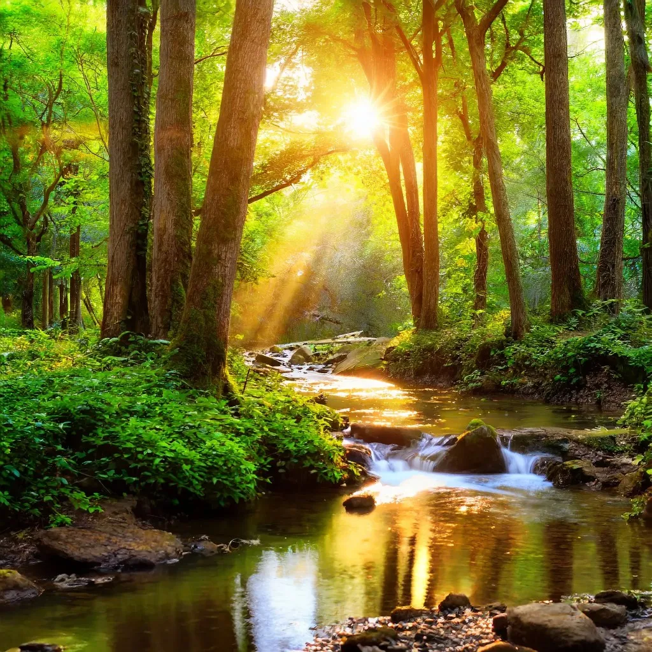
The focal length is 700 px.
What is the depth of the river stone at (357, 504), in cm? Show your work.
Edges: (342, 504), (376, 502)
Real size ≈ 37.3 cm
Size in the image = sqrt((376 - 342)^2 + (504 - 502)^2) = 34 px
Depth = focal length * real size / size in the image = 700 * 37.3 / 34 = 767.9 cm
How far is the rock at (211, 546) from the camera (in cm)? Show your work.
Edges: (189, 543), (227, 552)
Real size ≈ 33.9 cm
Size in the image = sqrt((227 - 189)^2 + (552 - 543)^2) = 39 px
Depth = focal length * real size / size in the image = 700 * 33.9 / 39 = 608.5 cm
